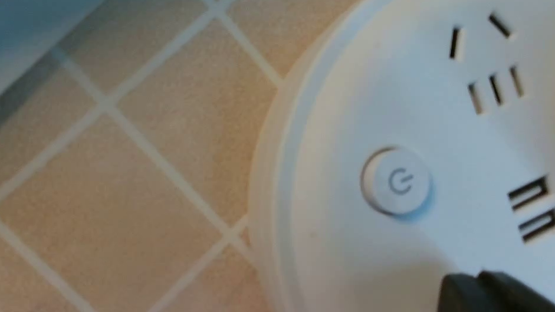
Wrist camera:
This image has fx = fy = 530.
The distance from the camera to point <525, 9> is 0.14 m.
The distance between the lens and point <246, 114> is 0.15 m.
From the viewpoint of this photo, point <529, 208> is 0.13 m away.
The z-distance from the camera to point <285, 56> is 0.15 m.
The camera is separated from point <42, 1> by 0.13 m.
Point <525, 9> lies at a distance from point <243, 239> of about 0.09 m.
The depth of point <243, 239> is 0.14 m.
